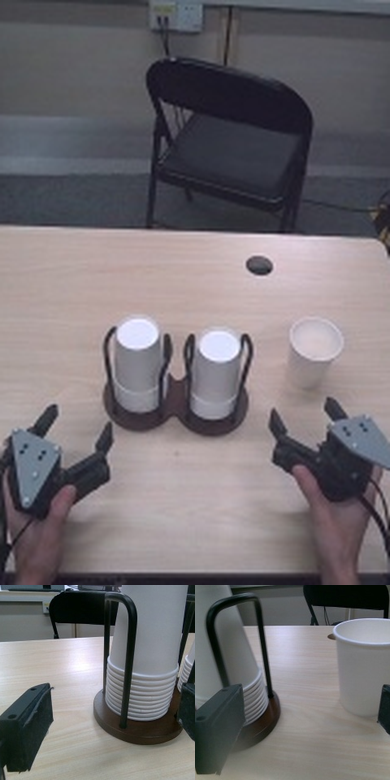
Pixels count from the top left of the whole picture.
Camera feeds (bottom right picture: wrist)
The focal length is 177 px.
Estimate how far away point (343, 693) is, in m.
0.20
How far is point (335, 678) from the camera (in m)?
0.27
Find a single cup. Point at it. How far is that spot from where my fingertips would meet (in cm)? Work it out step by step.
Where the fingertips would meet: at (310, 692), depth: about 11.2 cm
Single cup: at (373, 666), depth: about 15.4 cm
Ahead = object depth - fingertip depth = 15.4 - 11.2 = 4.2 cm
Right of the fingertips: about 5.9 cm
Down from the fingertips: about -2.0 cm
Distance = sqrt(ahead^2 + right^2 + down^2) = sqrt(4.2^2 + 5.9^2 + (-2.0)^2) = 7.5 cm
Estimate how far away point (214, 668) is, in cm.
14.5
